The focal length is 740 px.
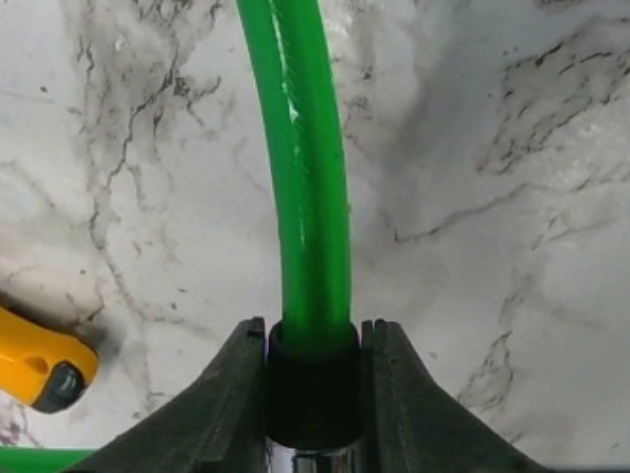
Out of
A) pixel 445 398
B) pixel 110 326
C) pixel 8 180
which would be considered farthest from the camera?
pixel 110 326

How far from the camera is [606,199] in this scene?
16.3cm

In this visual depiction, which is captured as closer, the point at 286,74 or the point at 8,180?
the point at 286,74

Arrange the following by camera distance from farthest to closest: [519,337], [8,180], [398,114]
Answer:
[8,180], [519,337], [398,114]

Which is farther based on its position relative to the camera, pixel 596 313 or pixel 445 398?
pixel 596 313

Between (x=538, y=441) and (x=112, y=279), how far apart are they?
142 mm

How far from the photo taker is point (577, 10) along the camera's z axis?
14.0 centimetres

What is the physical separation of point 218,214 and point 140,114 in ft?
0.111

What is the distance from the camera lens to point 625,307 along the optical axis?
17.8 centimetres

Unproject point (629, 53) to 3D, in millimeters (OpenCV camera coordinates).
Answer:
(62, -36, 142)

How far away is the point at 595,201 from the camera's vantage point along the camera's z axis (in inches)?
6.45

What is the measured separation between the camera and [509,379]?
208 mm

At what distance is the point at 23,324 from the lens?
0.257 m

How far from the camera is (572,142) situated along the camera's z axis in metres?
0.157

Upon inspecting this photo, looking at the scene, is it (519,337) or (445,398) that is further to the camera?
(519,337)

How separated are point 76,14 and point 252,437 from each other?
0.118m

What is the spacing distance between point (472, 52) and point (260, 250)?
86 mm

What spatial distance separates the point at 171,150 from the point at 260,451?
0.323 ft

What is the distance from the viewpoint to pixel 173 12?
173mm

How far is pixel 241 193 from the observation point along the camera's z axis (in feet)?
0.656

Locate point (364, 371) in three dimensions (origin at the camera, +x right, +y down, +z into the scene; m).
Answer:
(0.009, 0.024, 0.132)

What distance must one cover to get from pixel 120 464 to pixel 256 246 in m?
0.131

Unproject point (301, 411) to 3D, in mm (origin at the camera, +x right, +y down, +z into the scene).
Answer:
(-2, 32, 135)
